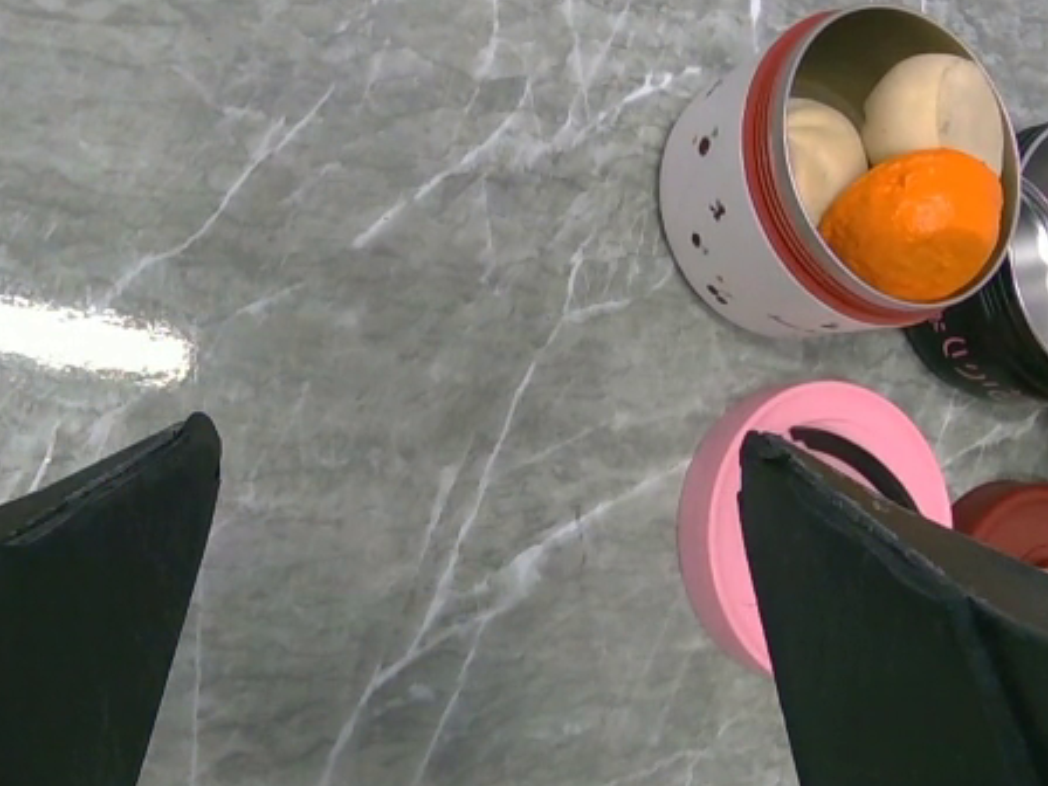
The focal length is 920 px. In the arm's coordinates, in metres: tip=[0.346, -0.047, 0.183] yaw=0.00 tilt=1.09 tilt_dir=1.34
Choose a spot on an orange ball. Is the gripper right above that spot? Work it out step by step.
Orange ball: at (918, 225)
Spot straight below the gripper: (294, 466)
Gap right in the picture ≈ 0.180 m
Gap up in the picture ≈ 0.079 m
Picture right, in the arm's axes = (cos(yaw), sin(yaw)) = (cos(0.00), sin(0.00)) = (1.000, 0.000)
Picture up, in the arm's axes = (-sin(yaw), cos(yaw)) = (0.000, 1.000)
Move = gap right * picture right + gap up * picture up = 0.180 * (1.000, 0.000) + 0.079 * (0.000, 1.000) = (0.180, 0.079) m
New position = tip + move = (0.346, -0.047) + (0.180, 0.079) = (0.526, 0.032) m
Length of the move = sqrt(0.180^2 + 0.079^2) = 0.197 m
Lined up (within 0.02 m)? 0.197 >= 0.02, so no
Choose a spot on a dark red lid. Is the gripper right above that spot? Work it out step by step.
Dark red lid: at (1042, 525)
Spot straight below the gripper: (294, 466)
Gap right in the picture ≈ 0.330 m
Gap up in the picture ≈ -0.021 m
Picture right, in the arm's axes = (cos(yaw), sin(yaw)) = (cos(0.00), sin(0.00)) = (1.000, 0.000)
Picture up, in the arm's axes = (-sin(yaw), cos(yaw)) = (0.000, 1.000)
Move = gap right * picture right + gap up * picture up = 0.330 * (1.000, 0.000) + (-0.021) * (0.000, 1.000) = (0.330, -0.021) m
New position = tip + move = (0.346, -0.047) + (0.330, -0.021) = (0.676, -0.068) m
Length of the move = sqrt(0.330^2 + (-0.021)^2) = 0.331 m
Lined up (within 0.02 m)? 0.331 >= 0.02, so no
